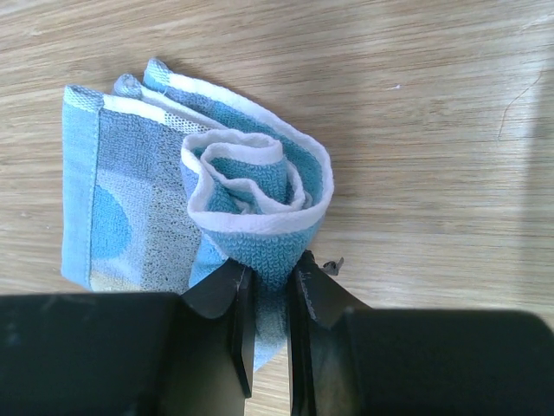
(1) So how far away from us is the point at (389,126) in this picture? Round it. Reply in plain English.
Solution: The depth of the point at (389,126) is 0.13 metres.
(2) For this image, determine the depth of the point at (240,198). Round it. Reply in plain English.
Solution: The point at (240,198) sits 0.12 metres from the camera.
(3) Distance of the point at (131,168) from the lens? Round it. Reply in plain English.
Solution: The camera sees the point at (131,168) at a depth of 0.16 metres.
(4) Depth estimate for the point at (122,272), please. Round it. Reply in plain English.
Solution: The estimated depth of the point at (122,272) from the camera is 0.18 metres.
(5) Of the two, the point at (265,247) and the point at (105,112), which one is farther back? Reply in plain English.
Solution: Measured from the camera, the farther of the point at (265,247) and the point at (105,112) is the point at (105,112).
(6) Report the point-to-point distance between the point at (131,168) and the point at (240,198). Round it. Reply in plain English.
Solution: The distance from the point at (131,168) to the point at (240,198) is 0.07 metres.
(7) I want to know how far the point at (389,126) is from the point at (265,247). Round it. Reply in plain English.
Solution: The real-world distance between the point at (389,126) and the point at (265,247) is approximately 0.07 metres.
